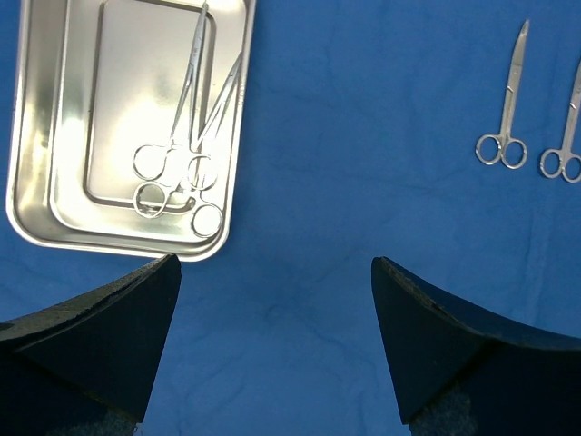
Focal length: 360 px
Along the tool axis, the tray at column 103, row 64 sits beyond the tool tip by 20 centimeters.
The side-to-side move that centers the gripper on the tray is 15 centimeters left.
